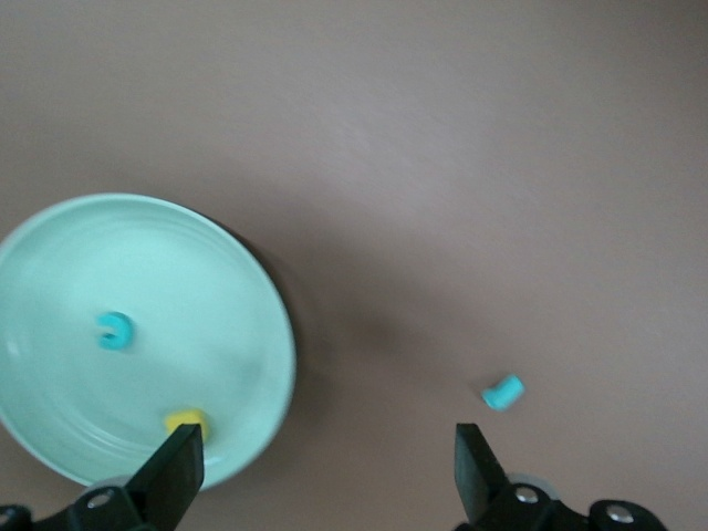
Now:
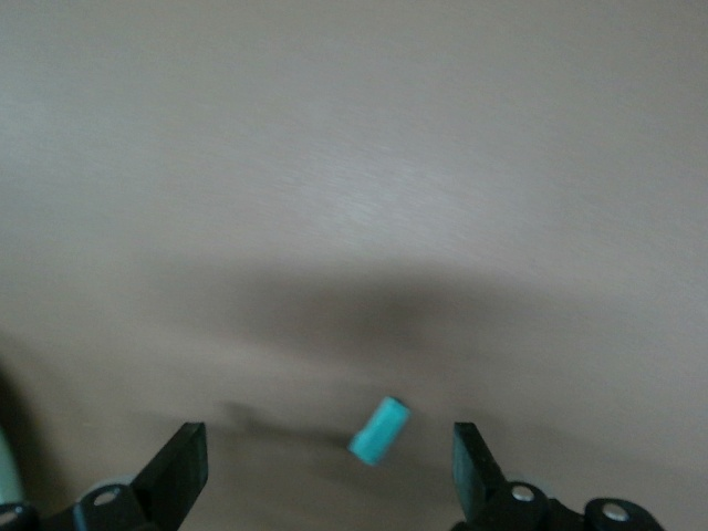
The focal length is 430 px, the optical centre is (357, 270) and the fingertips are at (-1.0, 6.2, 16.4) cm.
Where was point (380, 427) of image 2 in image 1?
[507, 390]
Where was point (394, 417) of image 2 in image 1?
[516, 387]
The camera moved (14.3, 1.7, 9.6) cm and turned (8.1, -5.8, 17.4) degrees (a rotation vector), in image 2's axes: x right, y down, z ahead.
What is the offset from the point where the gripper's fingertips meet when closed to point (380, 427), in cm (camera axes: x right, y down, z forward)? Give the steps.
Match in image 1: (507, 390)
Lens distortion: small
With the camera's turn undone = (507, 390) rotated by (-8.1, 5.8, -17.4) degrees = (607, 402)
Parallax in x = 607 - 380 = 227 px
Pixels from centre = 607 - 357 = 250 px
Depth = (focal length * move right - pixels from centre * move ahead) / parallax = (430 * 14.3 - 250 * 9.6) / 227 = (6149 - 2400) / 227 = 3749 / 227 = 16.5 cm
Right of the camera = (x - centre x) * depth / focal length = (380 - 357) * 16.5 / 430 = 0.9 cm
Down from the camera = (y - centre y) * depth / focal length = (427 - 270) * 16.5 / 430 = 6.0 cm
From the fingertips = (right, down, depth) - fingertips = (0.9, 6.0, 16.5) - (-1.0, 6.2, 16.4) = (1.9, -0.2, 0.1) cm
Between the fingers? yes
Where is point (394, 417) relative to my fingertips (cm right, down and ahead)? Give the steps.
Match in image 1: (516, 387)
Lens distortion: small
With the camera's turn undone = (516, 387) rotated by (-8.1, 5.8, -17.4) degrees = (616, 396)
Parallax in x = 616 - 394 = 222 px
Pixels from centre = 616 - 357 = 259 px
Depth = (focal length * move right - pixels from centre * move ahead) / parallax = (430 * 14.3 - 259 * 9.6) / 222 = (6149 - 2486.4) / 222 = 3662.6 / 222 = 16.5 cm
Right of the camera = (x - centre x) * depth / focal length = (394 - 357) * 16.5 / 430 = 1.4 cm
Down from the camera = (y - centre y) * depth / focal length = (417 - 270) * 16.5 / 430 = 5.6 cm
From the fingertips = (right, down, depth) - fingertips = (1.4, 5.6, 16.5) - (-1.0, 6.2, 16.4) = (2.4, -0.6, 0.1) cm
Between the fingers? maybe
